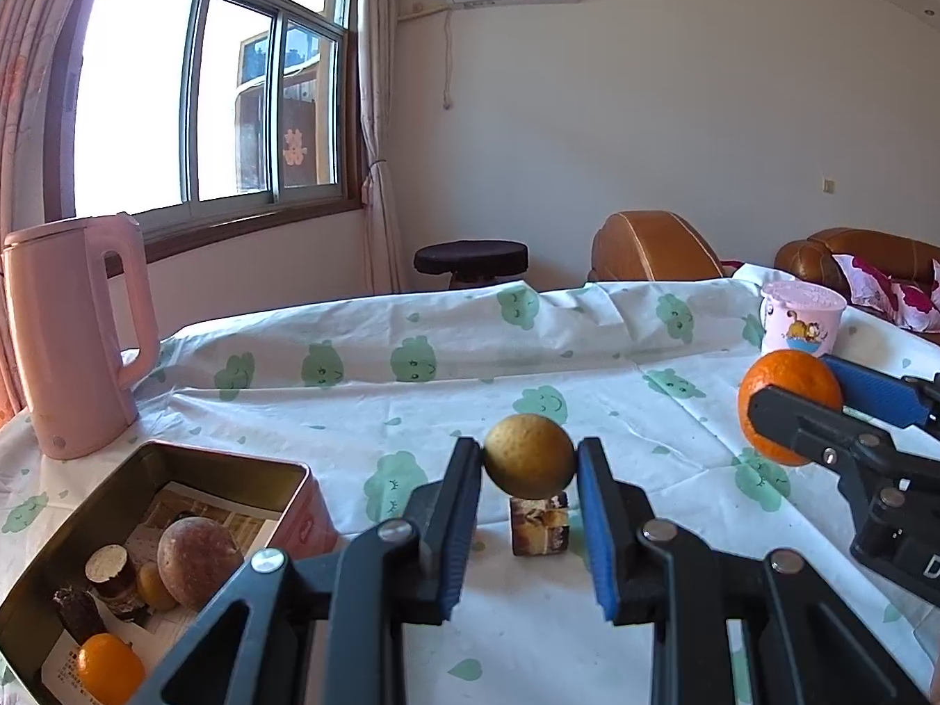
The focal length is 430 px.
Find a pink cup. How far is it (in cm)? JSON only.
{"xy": [800, 314], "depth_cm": 36.9}
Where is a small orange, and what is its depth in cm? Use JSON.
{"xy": [792, 370], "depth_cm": 13.6}
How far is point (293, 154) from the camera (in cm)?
167.0
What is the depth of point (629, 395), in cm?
36.5
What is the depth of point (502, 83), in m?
2.184
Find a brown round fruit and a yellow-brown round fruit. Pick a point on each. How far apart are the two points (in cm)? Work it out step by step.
Brown round fruit: pixel (197, 553), depth ≈ 13.2 cm
Yellow-brown round fruit: pixel (530, 452), depth ≈ 11.2 cm
Gap across the image ≈ 16.4 cm
Depth gap = 13.2 - 11.2 = 2.0 cm
Straight-line distance = √(gap across the image² + depth gap²) = √(16.4² + 2.0²) = 16.5 cm
